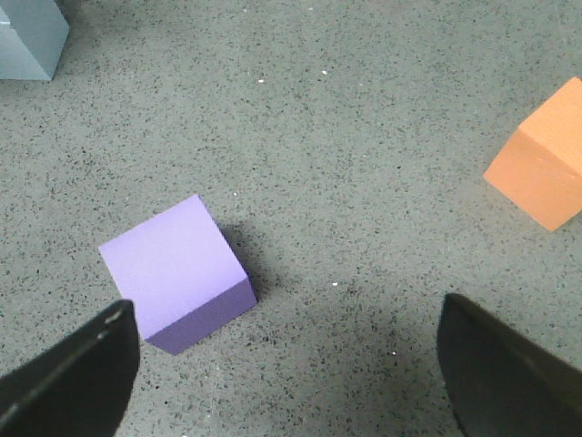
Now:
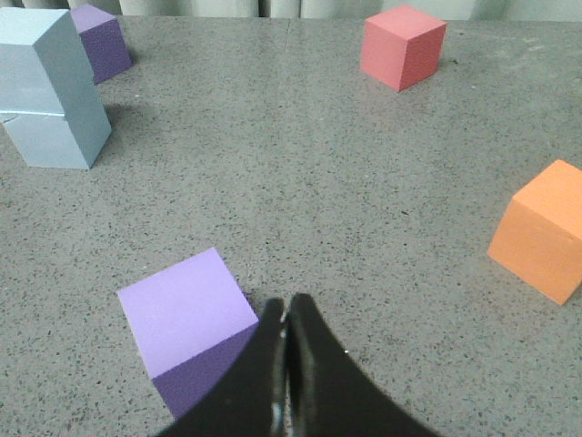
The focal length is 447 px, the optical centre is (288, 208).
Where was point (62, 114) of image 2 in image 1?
[7, 21]
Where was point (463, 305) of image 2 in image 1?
[453, 233]
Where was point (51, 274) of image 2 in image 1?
[29, 208]
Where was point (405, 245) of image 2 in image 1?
[398, 168]
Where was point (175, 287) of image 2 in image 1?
[159, 240]
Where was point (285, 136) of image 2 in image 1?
[269, 32]
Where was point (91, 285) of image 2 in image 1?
[73, 219]
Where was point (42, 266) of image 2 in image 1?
[18, 199]
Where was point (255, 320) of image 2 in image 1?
[244, 275]
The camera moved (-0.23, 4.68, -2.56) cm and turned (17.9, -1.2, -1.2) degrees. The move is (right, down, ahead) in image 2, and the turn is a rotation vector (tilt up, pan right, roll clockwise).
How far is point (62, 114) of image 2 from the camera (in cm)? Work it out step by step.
Match in image 1: (7, 21)
Lens distortion: small
Without the rotation = (7, 21) rotated by (-17.9, 1.2, 1.2) degrees = (43, 167)
Disparity in y = 167 - 114 = 53 px
Pixels from centre = 167 - 208 = -41 px
Depth = (focal length × move down - pixels from centre × move ahead) / disparity = (447 × 4.68 - (-41) × (-2.56)) / 53 = (2091.96 - 104.96) / 53 = 1987 / 53 = 37.5 cm
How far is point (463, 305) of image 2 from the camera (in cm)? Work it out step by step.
Match in image 1: (453, 233)
Lens distortion: small
Without the rotation = (453, 233) rotated by (-17.9, 1.2, 1.2) degrees = (474, 385)
Disparity in y = 385 - 305 = 80 px
Pixels from centre = 385 - 208 = 177 px
Depth = (focal length × move down - pixels from centre × move ahead) / disparity = (447 × 4.68 - 177 × (-2.56)) / 80 = (2091.96 - (-453.12)) / 80 = 2545.08 / 80 = 31.8 cm
